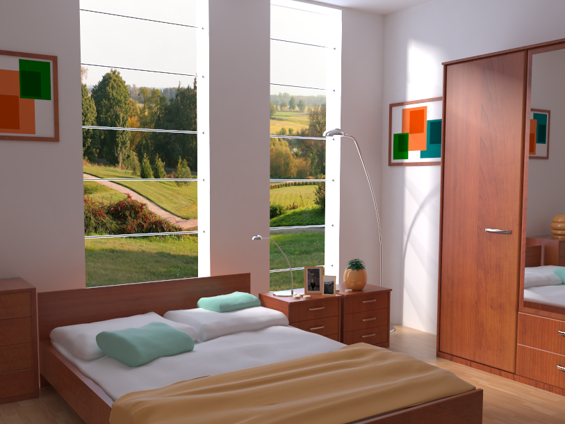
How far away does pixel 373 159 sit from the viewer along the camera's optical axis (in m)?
5.25

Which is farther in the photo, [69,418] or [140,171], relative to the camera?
[140,171]

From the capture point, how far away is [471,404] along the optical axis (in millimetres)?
2656

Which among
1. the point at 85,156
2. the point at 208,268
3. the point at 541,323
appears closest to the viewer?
the point at 541,323

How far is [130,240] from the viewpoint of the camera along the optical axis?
623 cm

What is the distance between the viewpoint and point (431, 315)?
16.0 ft

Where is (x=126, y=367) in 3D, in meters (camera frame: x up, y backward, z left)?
(-0.75, -2.95, 0.76)

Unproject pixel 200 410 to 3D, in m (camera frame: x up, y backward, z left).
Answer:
(-0.77, -2.36, 0.32)

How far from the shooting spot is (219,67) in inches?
173

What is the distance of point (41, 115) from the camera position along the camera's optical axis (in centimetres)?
372

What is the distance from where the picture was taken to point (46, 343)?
3462 millimetres

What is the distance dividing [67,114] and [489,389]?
3023 mm

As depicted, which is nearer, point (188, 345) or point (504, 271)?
point (188, 345)

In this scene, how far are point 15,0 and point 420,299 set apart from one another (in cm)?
357

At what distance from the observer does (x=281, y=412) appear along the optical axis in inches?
91.1

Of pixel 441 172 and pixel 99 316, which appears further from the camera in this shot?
pixel 441 172

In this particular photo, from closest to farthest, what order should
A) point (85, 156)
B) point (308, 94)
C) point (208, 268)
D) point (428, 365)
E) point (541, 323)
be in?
point (428, 365) < point (541, 323) < point (208, 268) < point (85, 156) < point (308, 94)

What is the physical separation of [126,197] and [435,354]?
3.44 meters

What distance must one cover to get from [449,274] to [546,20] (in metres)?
1.75

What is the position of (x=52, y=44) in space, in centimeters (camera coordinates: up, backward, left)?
(101, -374, 139)

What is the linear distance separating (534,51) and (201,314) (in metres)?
2.48

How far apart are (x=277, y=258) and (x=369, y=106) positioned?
232 cm

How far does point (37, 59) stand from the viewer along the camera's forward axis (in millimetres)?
3692
